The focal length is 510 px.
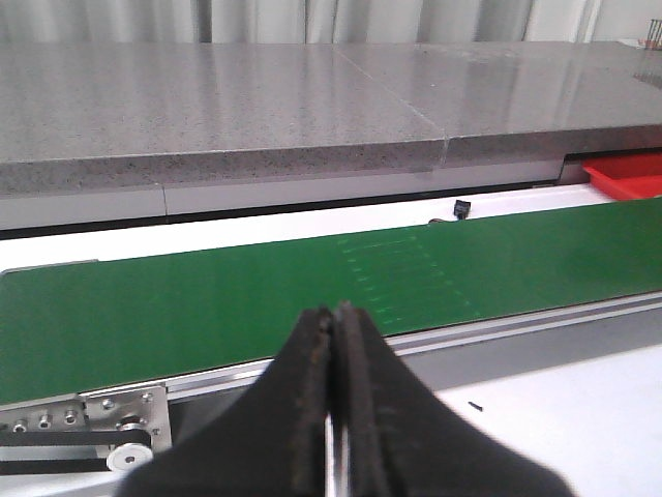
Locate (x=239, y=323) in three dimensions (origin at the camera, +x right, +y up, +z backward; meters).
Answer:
(-0.071, -0.075, -0.390)

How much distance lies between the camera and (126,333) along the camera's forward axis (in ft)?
1.232

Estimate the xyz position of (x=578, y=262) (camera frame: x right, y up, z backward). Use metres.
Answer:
(0.234, -0.035, -0.485)

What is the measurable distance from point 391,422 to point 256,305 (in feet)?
1.137

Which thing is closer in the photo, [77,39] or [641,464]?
[641,464]

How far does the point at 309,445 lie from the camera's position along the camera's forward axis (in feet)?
0.220

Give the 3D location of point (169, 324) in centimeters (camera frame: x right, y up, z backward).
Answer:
(-12.4, -7.5, -38.6)

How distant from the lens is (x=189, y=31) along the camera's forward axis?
111.4 centimetres

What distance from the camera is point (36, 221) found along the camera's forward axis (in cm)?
60.2

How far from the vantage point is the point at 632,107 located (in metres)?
0.870

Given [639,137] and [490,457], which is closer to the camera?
[490,457]

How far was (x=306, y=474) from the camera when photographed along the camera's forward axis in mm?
61

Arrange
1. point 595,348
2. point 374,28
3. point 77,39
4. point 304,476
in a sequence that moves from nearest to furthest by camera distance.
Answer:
point 304,476, point 595,348, point 77,39, point 374,28

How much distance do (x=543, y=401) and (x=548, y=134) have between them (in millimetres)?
441

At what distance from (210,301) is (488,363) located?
25.4 centimetres

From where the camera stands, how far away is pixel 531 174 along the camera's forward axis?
0.789m

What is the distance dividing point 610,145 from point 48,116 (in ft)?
2.666

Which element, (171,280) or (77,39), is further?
(77,39)

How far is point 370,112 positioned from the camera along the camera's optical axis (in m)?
0.770

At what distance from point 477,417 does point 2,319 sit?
0.375 metres

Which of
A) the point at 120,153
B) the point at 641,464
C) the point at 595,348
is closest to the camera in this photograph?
the point at 641,464

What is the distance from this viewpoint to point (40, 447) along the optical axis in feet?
1.006

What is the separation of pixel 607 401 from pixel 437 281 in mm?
173
